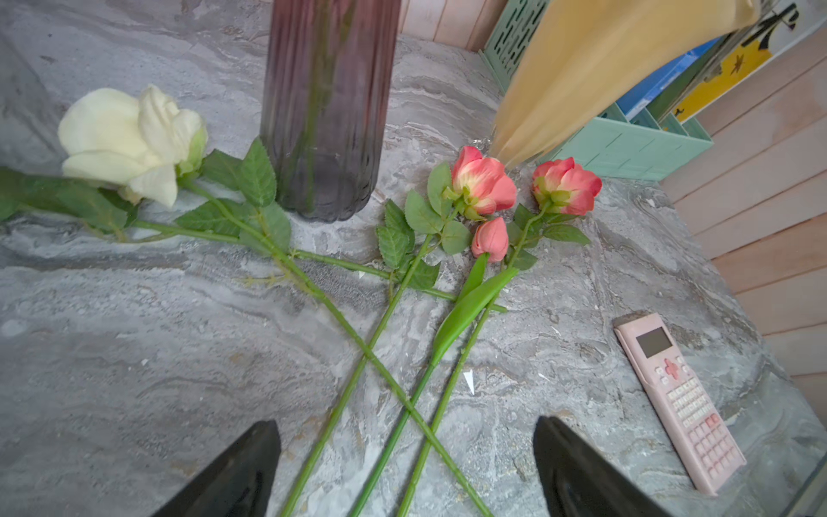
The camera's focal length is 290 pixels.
Give the lateral move that would center the gripper on the pink calculator near (710, 455).
=> The arm's lateral step to align the jaws with the pink calculator near (710, 455) is 311 millimeters to the right.
Give the lateral move that would center the gripper on the purple vase near (331, 38).
=> The arm's lateral step to align the jaws with the purple vase near (331, 38) is 39 millimeters to the left.
Give the lateral move that would center the gripper on the pink bud near (492, 234).
=> The arm's lateral step to align the jaws with the pink bud near (492, 234) is 86 millimeters to the right.
Give the lateral move that would center the gripper on the green stem near (432, 365).
=> The arm's lateral step to align the jaws with the green stem near (432, 365) is 21 millimeters to the right.
Please report the distance between the lens and the pink calculator near (710, 455).
=> The estimated depth of the pink calculator near (710, 455) from the camera is 293 millimeters.
